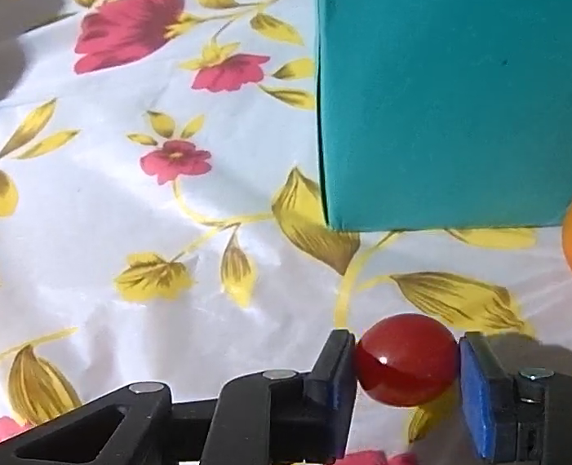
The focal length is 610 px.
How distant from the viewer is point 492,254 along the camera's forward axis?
0.703 feet

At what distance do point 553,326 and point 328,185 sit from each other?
0.302 ft

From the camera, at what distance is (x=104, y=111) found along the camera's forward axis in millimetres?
284

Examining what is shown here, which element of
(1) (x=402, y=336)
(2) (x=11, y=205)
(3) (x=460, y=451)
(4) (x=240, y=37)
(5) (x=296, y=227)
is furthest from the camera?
(4) (x=240, y=37)

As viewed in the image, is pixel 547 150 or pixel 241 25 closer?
pixel 547 150

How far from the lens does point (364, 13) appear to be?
157mm

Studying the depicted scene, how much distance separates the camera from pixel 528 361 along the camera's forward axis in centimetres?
18.5

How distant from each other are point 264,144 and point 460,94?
10.8 cm

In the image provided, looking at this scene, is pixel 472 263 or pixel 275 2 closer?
pixel 472 263

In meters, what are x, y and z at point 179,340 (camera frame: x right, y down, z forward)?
(-0.036, 0.036, 0.202)

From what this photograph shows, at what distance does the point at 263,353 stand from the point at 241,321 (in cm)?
1.4

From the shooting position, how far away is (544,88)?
0.17 meters

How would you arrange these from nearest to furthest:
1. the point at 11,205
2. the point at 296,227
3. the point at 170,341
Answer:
the point at 170,341 → the point at 296,227 → the point at 11,205

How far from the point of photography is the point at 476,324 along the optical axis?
196 millimetres

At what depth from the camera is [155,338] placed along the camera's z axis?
20.3 centimetres

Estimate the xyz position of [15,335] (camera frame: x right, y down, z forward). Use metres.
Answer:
(-0.100, 0.038, 0.205)

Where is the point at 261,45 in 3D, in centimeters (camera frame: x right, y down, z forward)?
(-1.5, -9.7, 31.1)

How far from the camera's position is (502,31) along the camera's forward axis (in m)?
0.15

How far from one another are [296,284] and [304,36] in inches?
6.27

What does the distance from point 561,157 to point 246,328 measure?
12.1 cm

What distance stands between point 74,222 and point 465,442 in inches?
6.65

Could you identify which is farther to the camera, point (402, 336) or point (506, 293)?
point (506, 293)

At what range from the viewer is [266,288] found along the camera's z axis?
21.3 cm
